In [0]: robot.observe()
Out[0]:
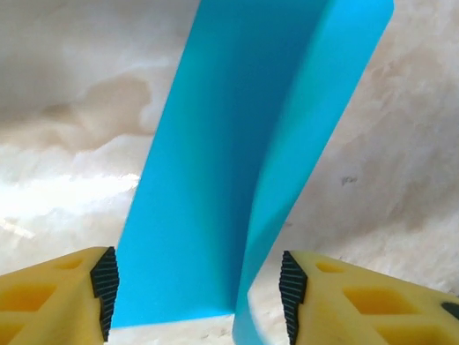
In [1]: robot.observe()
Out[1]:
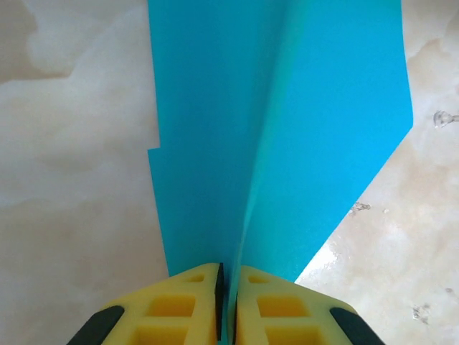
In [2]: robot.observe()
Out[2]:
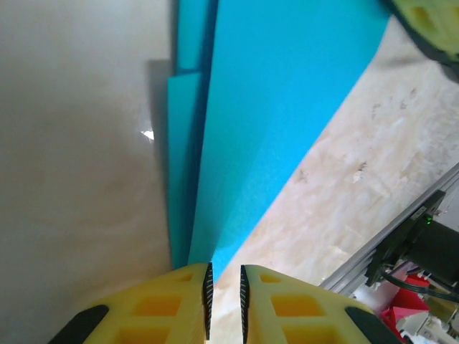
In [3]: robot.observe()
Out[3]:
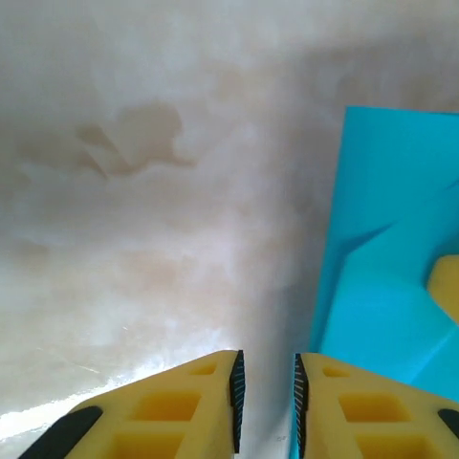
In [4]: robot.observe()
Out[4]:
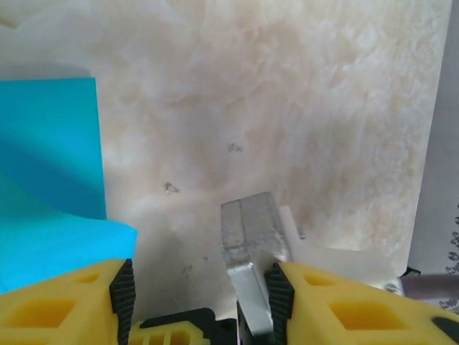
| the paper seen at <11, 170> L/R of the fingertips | Left |
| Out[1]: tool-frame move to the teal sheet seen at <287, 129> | 2 cm to the right / 4 cm up / 2 cm forward |
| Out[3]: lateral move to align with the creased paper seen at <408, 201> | 5 cm to the right |
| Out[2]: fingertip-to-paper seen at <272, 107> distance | 6 cm |
